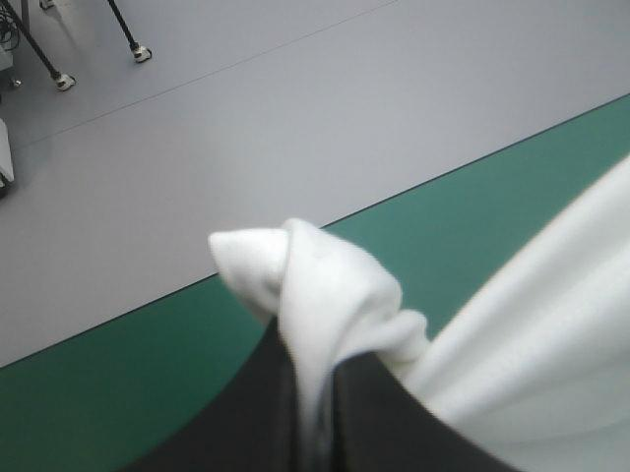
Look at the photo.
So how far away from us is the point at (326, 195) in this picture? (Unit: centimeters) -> Around 40.8 centimeters.
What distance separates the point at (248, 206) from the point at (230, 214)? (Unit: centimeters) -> Around 1.6 centimeters.
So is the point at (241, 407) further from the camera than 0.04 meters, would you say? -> Yes.
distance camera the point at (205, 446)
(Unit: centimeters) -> Around 6.3 centimeters.
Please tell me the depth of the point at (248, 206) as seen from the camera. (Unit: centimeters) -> Around 41.4 centimeters.
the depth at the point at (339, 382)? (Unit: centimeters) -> Around 8.3 centimeters.
